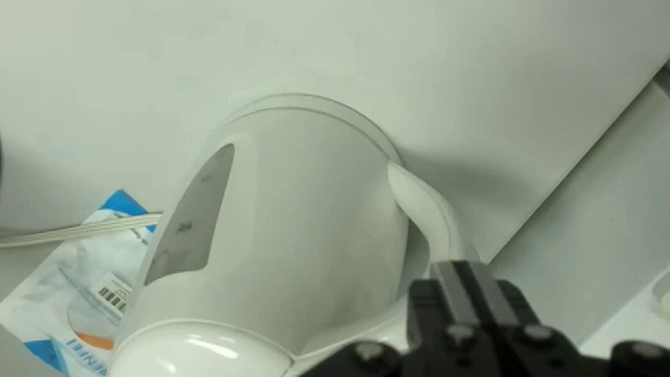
> At what distance from the camera does the spot at pixel (127, 256) appear? [cm] Reply in plain English.
Looks like 53.8 centimeters.
> How far from the camera would you say the spot at pixel (90, 10) is? [cm] Reply in plain English.
45.7 centimeters or so.
> Less than 20 centimeters from the camera: is that where the spot at pixel (383, 147) is? Answer yes or no.
no
> Find out if the spot at pixel (42, 204) is farther than 30 centimeters from the camera
Answer yes or no.
yes
> Relative to the camera, is the spot at pixel (471, 304) nearer than the spot at pixel (113, 366)? Answer yes or no.
yes
> How far back from the lens is the spot at pixel (191, 317)? [cm] Reply in plain English.
About 27.0 centimeters from the camera.
> Could you work out the distance between the spot at pixel (383, 147) and the spot at pixel (42, 204)? [cm] Reply in plain English.
Just about 29.5 centimeters.
